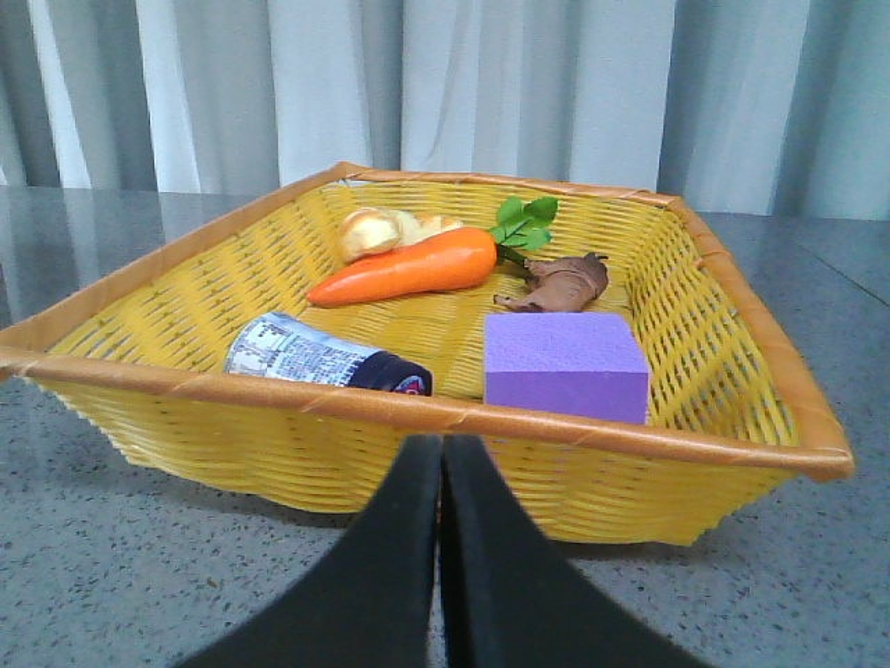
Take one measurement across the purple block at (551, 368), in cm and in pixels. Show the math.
Real span ≈ 6.0 cm
Opposite edges: (486, 368), (647, 368)
Span in pixels = 647 - 486 = 161 px
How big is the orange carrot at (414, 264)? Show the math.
Real span ≈ 11.8 cm
Opposite edges: (331, 276), (495, 253)
Span in pixels = √((495 - 331)² + (276 - 253)²) = 166 px
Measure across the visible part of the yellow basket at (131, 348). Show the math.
Real span ≈ 28.7 cm
Opposite edges: (52, 307), (816, 388)
Span in pixels = √((816 - 52)² + (388 - 307)²) = 768 px
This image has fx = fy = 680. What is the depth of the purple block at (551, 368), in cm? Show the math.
Depth = focal length · real span / span in pixels = 680 · 6.0 / 161 = 25.3 cm
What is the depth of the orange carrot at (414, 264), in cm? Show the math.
Depth = focal length · real span / span in pixels = 680 · 11.8 / 166 = 48.3 cm
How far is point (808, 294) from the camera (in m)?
0.532
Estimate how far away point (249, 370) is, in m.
0.290
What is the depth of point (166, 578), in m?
0.250
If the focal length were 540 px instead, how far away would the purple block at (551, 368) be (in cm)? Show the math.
Depth = focal length · real span / span in pixels = 540 · 6.0 / 161 = 20.1 cm
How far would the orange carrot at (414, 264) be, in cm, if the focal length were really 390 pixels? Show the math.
Depth = focal length · real span / span in pixels = 390 · 11.8 / 166 = 27.7 cm
